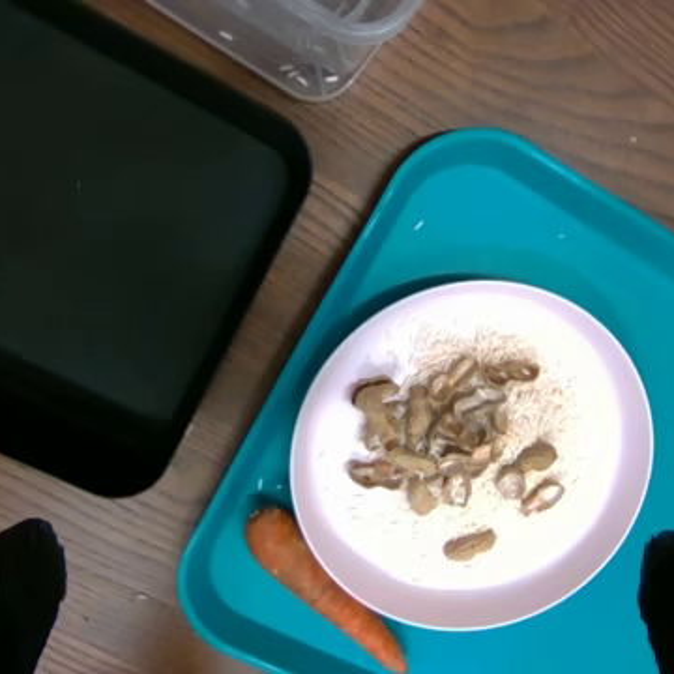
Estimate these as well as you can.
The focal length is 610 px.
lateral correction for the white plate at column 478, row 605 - right
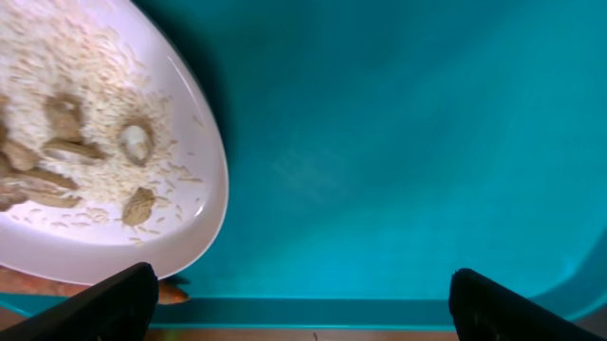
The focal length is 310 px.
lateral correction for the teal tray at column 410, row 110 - right
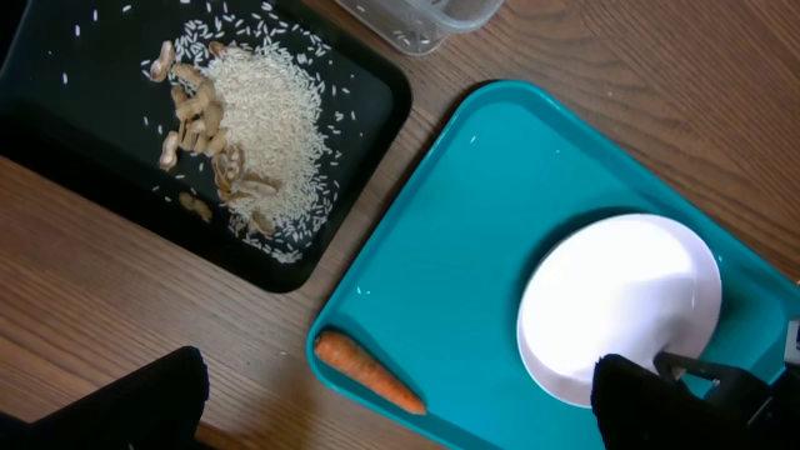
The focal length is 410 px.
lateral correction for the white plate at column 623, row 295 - right
